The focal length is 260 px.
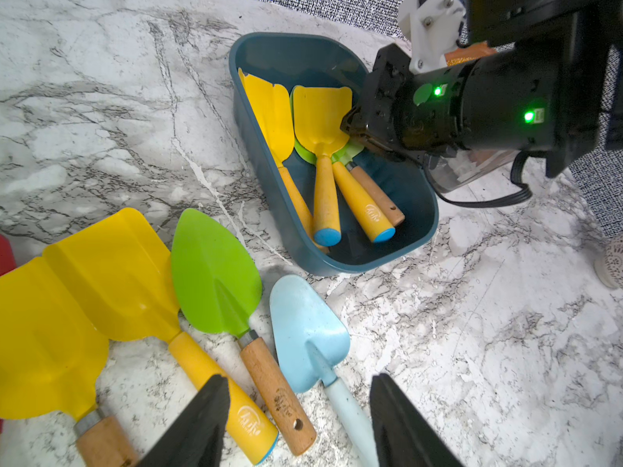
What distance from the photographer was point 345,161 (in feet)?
1.011

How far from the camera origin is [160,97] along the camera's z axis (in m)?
0.260

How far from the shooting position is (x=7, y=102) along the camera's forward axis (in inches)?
7.95

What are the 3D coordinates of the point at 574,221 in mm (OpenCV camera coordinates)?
(476, -20, 506)

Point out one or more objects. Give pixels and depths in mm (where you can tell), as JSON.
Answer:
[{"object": "light blue shovel", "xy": [306, 331], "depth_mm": 236}, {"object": "dark teal storage box", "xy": [351, 267]}]

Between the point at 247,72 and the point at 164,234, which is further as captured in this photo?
the point at 247,72

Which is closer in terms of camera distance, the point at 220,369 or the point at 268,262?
the point at 220,369

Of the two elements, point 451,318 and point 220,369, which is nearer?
point 220,369

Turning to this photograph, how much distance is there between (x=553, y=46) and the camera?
142mm

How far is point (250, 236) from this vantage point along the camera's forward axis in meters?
0.251

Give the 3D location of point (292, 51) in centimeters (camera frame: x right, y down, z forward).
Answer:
(-2.2, -18.5, 28.7)

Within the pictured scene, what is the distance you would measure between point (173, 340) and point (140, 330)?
25 millimetres

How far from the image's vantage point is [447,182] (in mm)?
367

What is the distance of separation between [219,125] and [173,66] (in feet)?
0.263

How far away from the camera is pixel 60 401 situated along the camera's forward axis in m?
0.155

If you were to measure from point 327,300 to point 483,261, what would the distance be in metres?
0.245

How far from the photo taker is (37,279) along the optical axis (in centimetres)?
15.6

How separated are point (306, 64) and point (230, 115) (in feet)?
0.346
